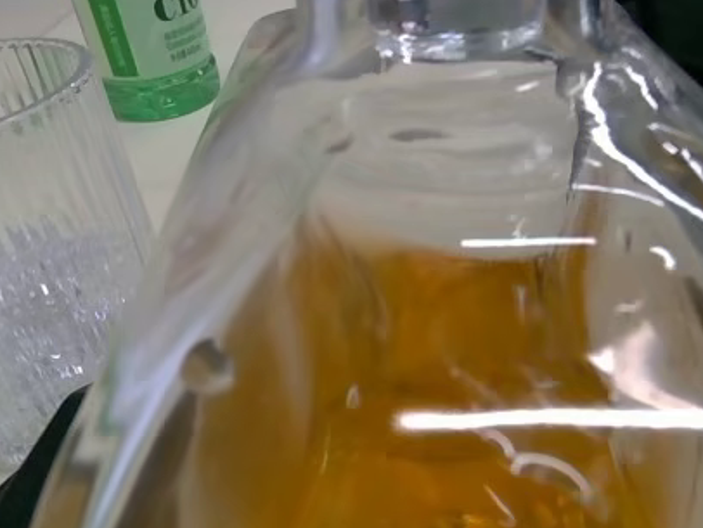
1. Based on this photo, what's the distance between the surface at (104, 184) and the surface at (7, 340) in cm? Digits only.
4.1
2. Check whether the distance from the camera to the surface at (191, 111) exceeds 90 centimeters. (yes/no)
no
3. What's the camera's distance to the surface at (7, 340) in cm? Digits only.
15.5
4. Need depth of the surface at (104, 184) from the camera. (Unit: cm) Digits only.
15.8
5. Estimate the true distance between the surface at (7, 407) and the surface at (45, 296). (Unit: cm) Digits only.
3.3
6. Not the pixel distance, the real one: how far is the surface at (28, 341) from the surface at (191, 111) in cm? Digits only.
22.9
